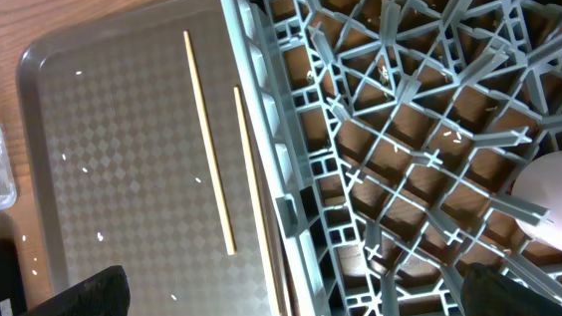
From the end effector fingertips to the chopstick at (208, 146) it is 10.7 in.
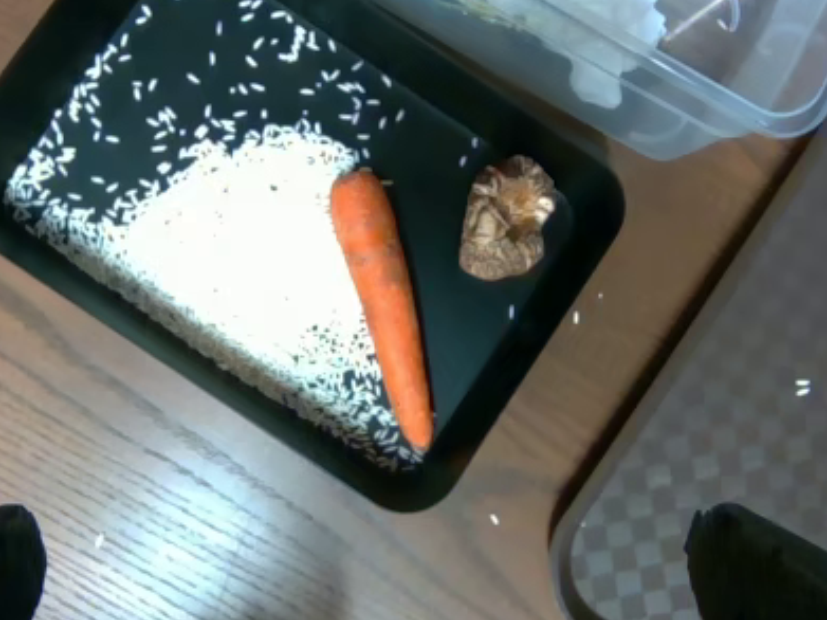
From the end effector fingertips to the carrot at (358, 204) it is 9.6 in.
